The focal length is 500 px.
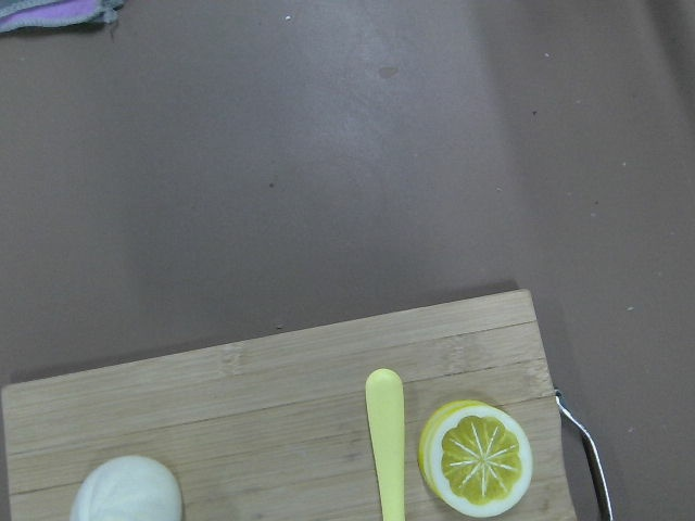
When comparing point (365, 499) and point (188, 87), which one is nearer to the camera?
point (365, 499)

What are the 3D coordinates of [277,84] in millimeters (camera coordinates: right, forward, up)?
(-50, 351, 122)

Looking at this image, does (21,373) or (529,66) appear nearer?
(21,373)

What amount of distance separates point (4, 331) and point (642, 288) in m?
0.416

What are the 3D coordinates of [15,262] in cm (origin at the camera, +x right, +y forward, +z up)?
(-22.3, 33.6, -0.2)

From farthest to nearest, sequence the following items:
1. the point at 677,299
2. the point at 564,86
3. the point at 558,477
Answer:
the point at 564,86, the point at 677,299, the point at 558,477

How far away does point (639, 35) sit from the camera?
35.1 cm

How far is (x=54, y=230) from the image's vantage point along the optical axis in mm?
338

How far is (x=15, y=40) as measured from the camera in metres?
0.359

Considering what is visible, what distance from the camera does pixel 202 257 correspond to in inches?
13.13

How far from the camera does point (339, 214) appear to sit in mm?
336

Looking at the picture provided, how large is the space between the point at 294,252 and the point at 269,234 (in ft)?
0.068

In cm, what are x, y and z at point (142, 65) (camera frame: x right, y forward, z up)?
(-14.6, 35.4, 13.7)

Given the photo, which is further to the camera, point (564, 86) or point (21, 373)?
point (564, 86)

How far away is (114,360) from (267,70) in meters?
0.222

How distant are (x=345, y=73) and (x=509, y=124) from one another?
0.389 feet

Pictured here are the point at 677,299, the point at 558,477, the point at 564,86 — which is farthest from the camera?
the point at 564,86

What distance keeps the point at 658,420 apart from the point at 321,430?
209 mm

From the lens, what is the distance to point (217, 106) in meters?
0.349

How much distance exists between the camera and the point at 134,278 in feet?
1.090

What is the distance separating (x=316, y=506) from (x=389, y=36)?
0.311 meters

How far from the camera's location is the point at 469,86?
0.348m

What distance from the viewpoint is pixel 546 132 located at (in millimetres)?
342
